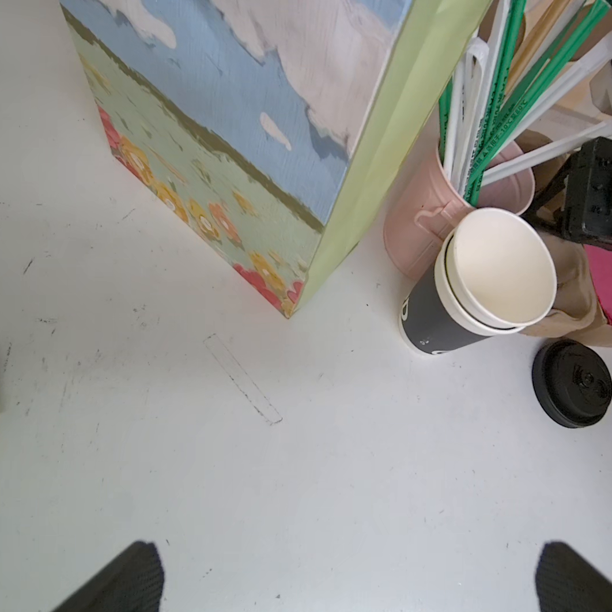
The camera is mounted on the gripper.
Query: Which direction, right or left, do you sweep the loose lid to get it farther from the gripper, as the camera sees it?
Result: right
Query: If the gripper moved sideways into the loose lid, which side of the gripper, left or right, would trail behind the contact, as the camera sees it?
Result: left
